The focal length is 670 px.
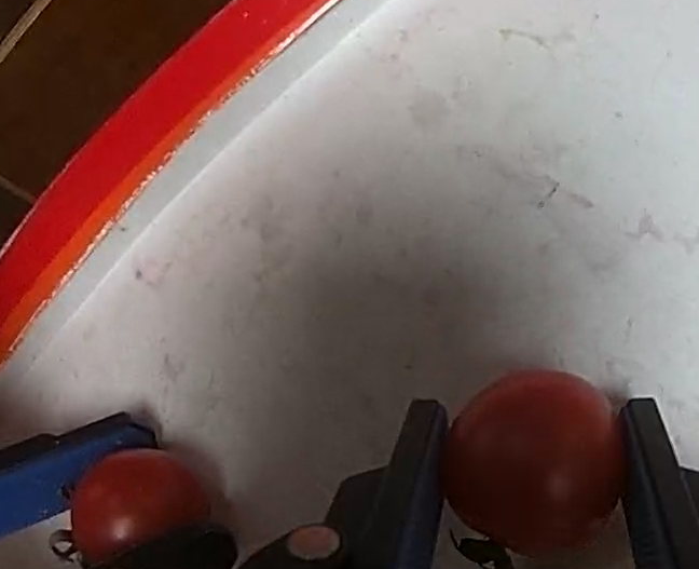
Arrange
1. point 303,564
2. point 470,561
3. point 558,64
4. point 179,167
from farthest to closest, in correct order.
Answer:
1. point 179,167
2. point 558,64
3. point 470,561
4. point 303,564

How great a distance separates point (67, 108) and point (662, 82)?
802mm

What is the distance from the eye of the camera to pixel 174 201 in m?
0.178

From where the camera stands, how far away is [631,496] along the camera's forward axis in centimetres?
9.5

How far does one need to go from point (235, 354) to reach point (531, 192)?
0.078 metres

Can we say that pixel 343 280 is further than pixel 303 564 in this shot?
Yes

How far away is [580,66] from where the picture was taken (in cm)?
14.2

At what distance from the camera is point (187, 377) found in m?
0.160

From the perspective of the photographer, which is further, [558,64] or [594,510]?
[558,64]

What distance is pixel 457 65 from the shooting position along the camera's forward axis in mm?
155

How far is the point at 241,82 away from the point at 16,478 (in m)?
0.111

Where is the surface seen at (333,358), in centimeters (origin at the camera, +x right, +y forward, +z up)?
(-0.4, 14.6, -1.6)

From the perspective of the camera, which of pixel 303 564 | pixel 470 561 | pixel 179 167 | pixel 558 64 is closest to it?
pixel 303 564

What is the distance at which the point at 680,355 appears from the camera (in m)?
0.116

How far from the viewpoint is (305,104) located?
17.0cm

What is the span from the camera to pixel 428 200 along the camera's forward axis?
147 millimetres

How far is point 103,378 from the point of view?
0.172 meters

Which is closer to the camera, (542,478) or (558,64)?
(542,478)

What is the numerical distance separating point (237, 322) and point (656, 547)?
0.109 metres

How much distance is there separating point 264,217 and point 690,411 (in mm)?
108

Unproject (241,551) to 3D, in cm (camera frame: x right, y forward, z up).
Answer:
(-2.7, 14.3, -6.0)

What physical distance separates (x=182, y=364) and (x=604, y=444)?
4.11 inches

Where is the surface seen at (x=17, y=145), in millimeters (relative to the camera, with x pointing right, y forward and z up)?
(-433, 759, 164)
